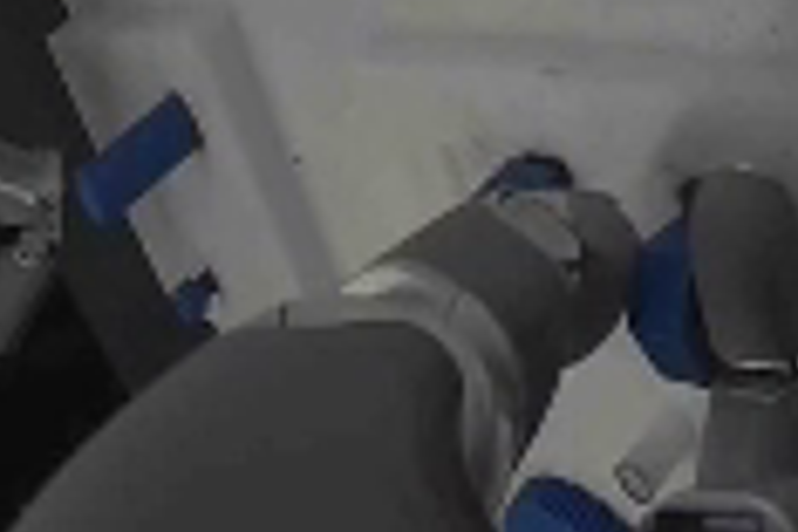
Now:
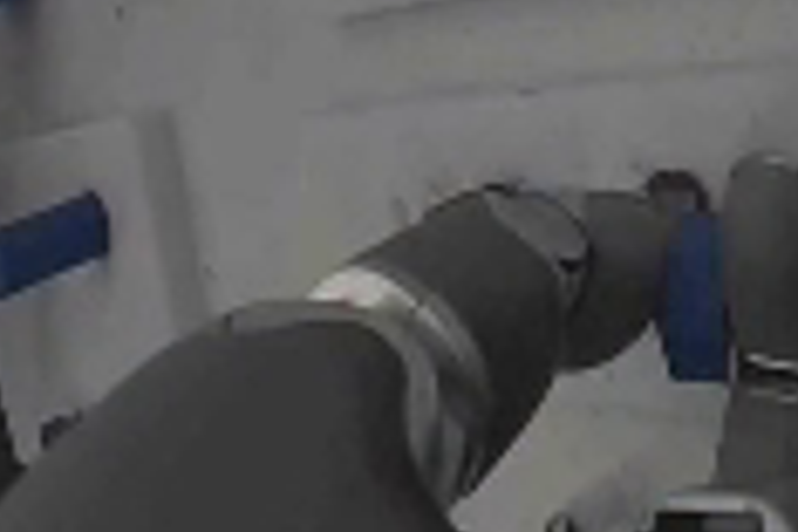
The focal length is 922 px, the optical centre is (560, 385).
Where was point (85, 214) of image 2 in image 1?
[173, 117]
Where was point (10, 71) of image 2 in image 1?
out of view
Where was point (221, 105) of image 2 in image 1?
[277, 15]
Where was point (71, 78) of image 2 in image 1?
out of view
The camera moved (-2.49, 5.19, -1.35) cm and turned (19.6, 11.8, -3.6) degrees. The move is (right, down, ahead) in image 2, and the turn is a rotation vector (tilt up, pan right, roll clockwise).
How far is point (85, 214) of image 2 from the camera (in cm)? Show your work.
In image 1: (173, 117)
Lens distortion: too large to triangulate
Estimated depth ~ 23.9 cm
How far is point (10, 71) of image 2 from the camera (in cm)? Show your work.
In image 1: out of view, so can't triangulate
Estimated depth ~ 28.0 cm
